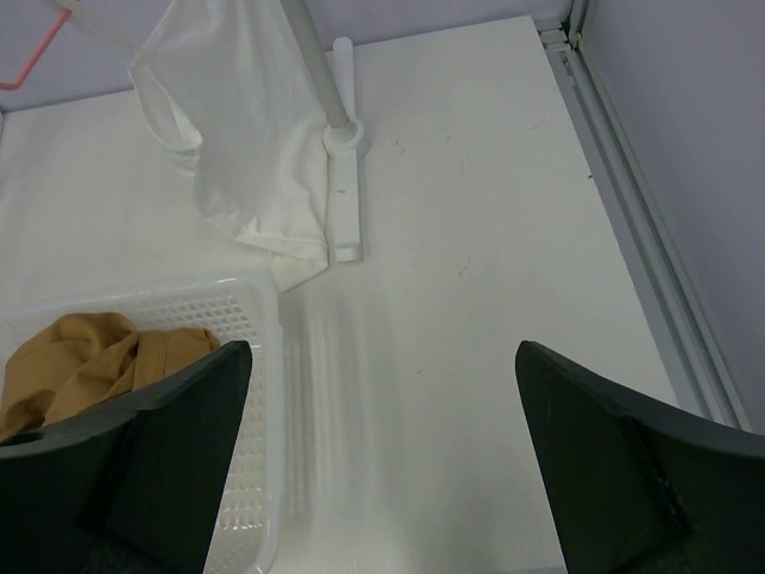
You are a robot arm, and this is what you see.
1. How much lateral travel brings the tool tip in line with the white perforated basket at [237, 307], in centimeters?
14.6 centimeters left
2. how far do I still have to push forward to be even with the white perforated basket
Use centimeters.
~20.6 centimeters
